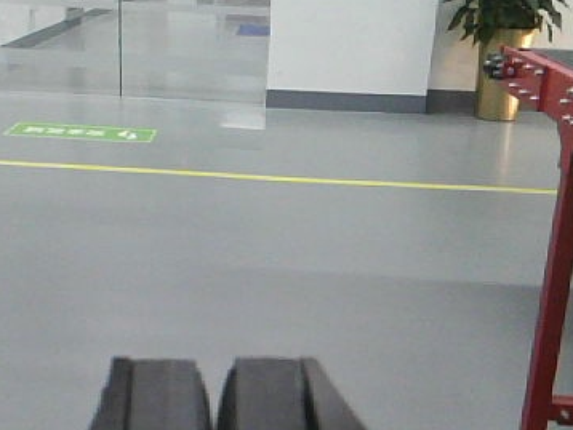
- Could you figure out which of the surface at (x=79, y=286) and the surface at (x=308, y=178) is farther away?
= surface at (x=308, y=178)
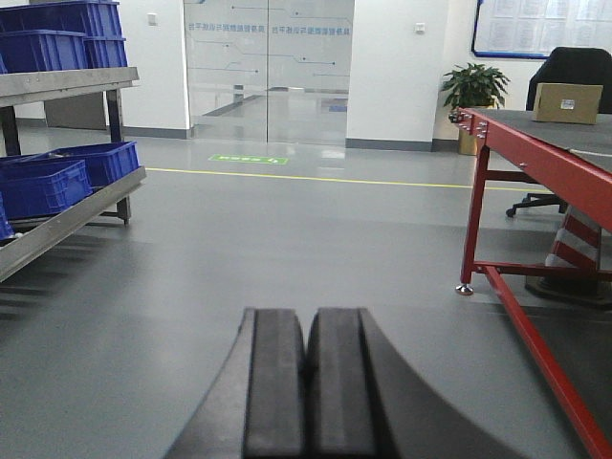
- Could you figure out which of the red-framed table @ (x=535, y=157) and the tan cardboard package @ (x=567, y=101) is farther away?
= tan cardboard package
